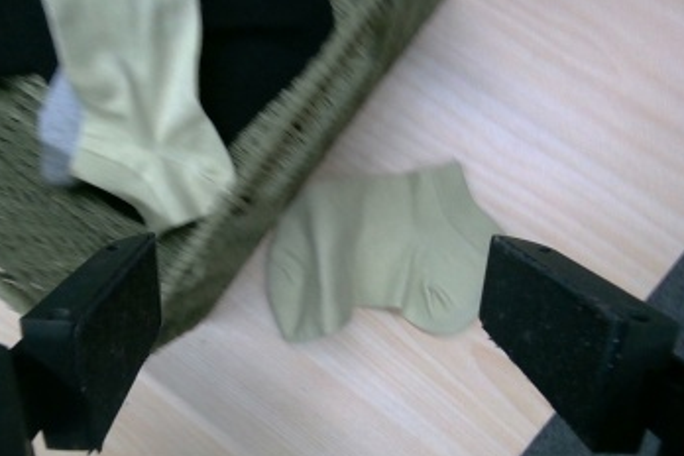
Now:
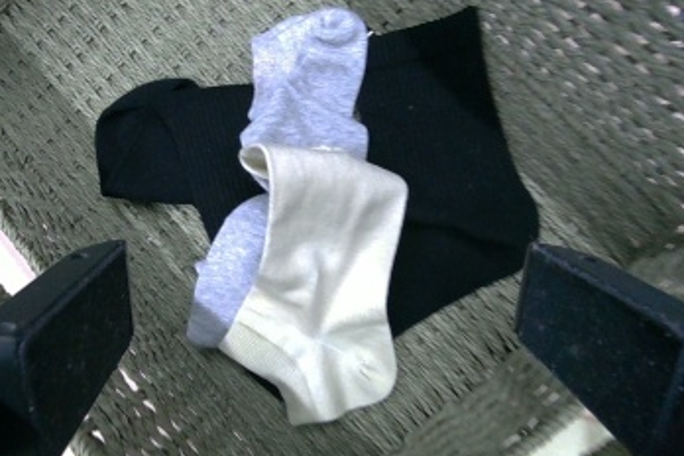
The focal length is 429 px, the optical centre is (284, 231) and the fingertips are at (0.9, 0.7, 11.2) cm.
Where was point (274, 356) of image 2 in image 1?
[119, 173]
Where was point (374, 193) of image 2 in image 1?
out of view
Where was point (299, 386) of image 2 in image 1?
[149, 197]
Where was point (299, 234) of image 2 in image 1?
[93, 40]
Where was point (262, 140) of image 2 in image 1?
out of view
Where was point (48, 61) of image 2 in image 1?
out of view
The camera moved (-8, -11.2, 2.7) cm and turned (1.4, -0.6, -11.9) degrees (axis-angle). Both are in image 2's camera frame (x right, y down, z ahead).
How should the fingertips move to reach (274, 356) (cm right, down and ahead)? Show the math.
Same point in image 1: (119, 173)
Lens distortion: small
Without the rotation = (119, 173) rotated by (-1.4, 0.6, 11.9) degrees = (139, 152)
Disparity in y = 152 - 356 = -204 px
Pixels from centre = 152 - 231 = -79 px
Depth = (focal length * move down - pixels from centre * move ahead) / disparity = (429 * (-11.2) - (-79) * 2.7) / (-204) = (-4804.8 - (-213.3)) / (-204) = -4591.5 / (-204) = 22.5 cm
Right of the camera = (x - centre x) * depth / focal length = (274 - 284) * 22.5 / 429 = -0.5 cm
Down from the camera = (y - centre y) * depth / focal length = (356 - 231) * 22.5 / 429 = 6.6 cm
From the fingertips = (right, down, depth) - fingertips = (-0.5, 6.6, 22.5) - (0.9, 0.7, 11.2) = (-1.4, 5.9, 11.3) cm
Between the fingers? no
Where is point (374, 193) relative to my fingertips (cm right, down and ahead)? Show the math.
Same point in image 1: out of view, so can't triangulate
Estimated depth ≈ 20.1 cm
Right of the camera = (x - centre x) * depth / focal length = (374 - 284) * 20.1 / 429 = 4.2 cm
Down from the camera = (y - centre y) * depth / focal length = (193 - 231) * 20.1 / 429 = -1.8 cm
From the fingertips = (right, down, depth) - fingertips = (4.2, -1.8, 20.1) - (0.9, 0.7, 11.2) = (3.3, -2.5, 8.9) cm
Between the fingers? no
